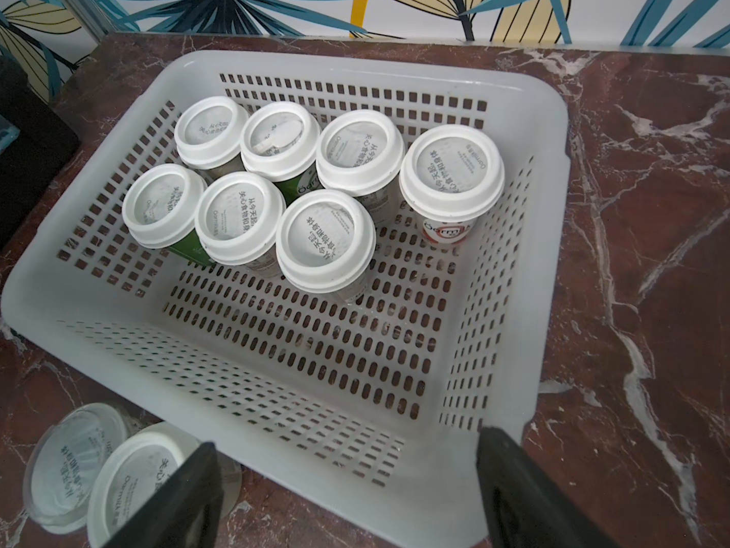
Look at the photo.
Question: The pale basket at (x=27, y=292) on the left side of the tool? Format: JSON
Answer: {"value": true}

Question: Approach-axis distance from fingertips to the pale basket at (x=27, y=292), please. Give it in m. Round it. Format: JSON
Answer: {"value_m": 0.14}

